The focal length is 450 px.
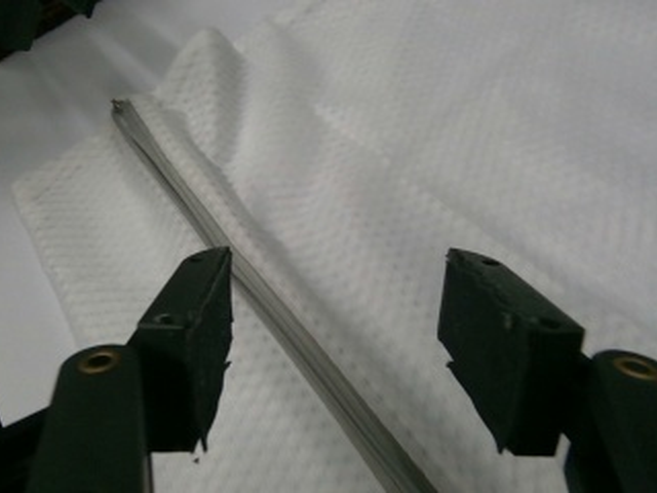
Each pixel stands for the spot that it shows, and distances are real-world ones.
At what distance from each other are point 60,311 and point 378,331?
148 millimetres

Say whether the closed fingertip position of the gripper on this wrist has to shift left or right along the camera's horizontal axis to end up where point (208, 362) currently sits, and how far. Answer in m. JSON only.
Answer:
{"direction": "left", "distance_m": 0.021}

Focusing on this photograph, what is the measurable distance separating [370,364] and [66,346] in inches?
5.33

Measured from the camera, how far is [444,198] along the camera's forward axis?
21.1 cm

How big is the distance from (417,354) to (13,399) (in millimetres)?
172

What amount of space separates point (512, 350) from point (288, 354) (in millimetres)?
116

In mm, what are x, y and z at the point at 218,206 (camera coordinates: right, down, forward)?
(-51, -19, 205)

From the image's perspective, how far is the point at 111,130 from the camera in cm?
25.8

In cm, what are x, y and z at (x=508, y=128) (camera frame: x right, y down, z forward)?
(8.9, -5.9, 22.9)

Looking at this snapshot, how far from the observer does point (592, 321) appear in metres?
0.176

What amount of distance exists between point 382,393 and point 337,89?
6.69 inches

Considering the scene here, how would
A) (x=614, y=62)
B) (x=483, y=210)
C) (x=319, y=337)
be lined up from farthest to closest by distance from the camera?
1. (x=614, y=62)
2. (x=483, y=210)
3. (x=319, y=337)

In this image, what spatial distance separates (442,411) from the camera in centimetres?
16.3

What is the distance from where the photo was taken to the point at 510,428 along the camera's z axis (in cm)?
7.6

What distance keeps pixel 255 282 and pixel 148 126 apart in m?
0.109

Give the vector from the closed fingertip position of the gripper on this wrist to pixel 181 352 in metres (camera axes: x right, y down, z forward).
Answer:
(-0.022, 0.010, -0.045)

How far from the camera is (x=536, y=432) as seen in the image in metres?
0.075

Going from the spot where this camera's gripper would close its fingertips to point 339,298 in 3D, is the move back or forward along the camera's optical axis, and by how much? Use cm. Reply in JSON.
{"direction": "forward", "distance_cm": 7.7}

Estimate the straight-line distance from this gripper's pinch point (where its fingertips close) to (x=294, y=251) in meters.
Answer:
0.092

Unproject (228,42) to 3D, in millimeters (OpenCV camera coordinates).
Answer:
(-62, -127, 273)

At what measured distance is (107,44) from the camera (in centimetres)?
30.8

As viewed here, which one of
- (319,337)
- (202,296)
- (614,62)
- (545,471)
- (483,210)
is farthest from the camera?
(614,62)

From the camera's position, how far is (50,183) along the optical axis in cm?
24.2

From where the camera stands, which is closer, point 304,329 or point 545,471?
point 545,471

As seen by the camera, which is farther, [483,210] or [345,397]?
[483,210]

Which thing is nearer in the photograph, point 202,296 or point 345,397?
point 202,296

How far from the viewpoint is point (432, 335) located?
17.8cm
